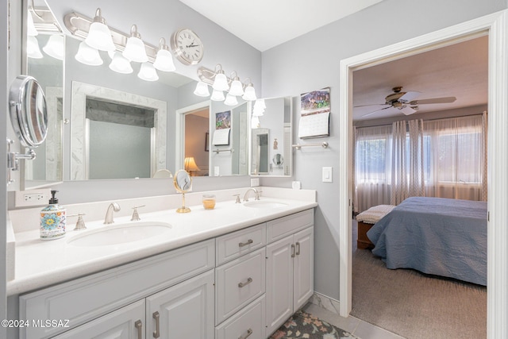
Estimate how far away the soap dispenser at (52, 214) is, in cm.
96.7
